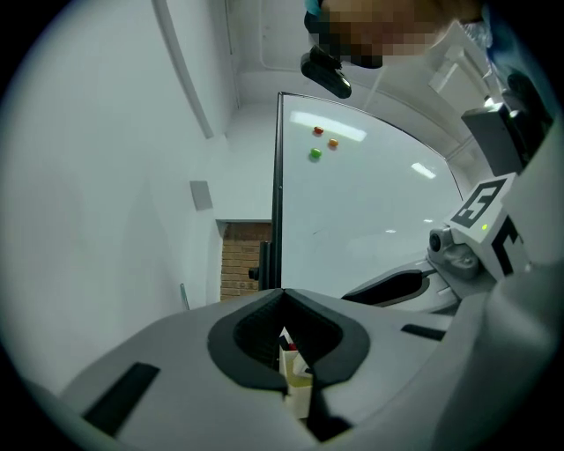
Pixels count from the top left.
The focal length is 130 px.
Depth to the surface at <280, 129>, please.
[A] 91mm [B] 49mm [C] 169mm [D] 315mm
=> [D] 315mm
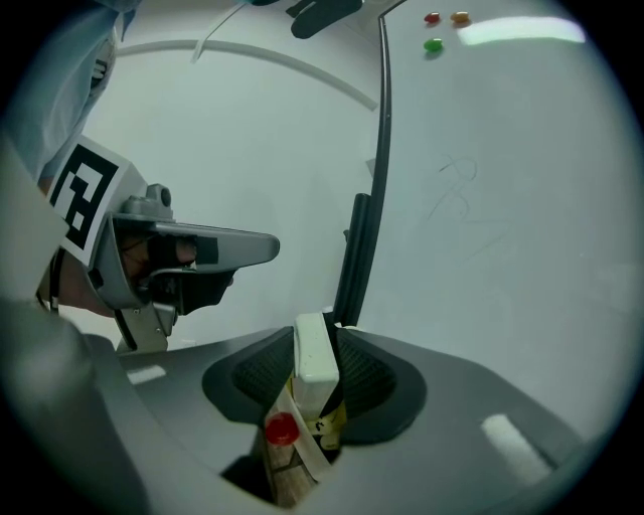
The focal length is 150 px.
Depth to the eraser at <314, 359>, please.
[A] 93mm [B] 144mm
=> [A] 93mm
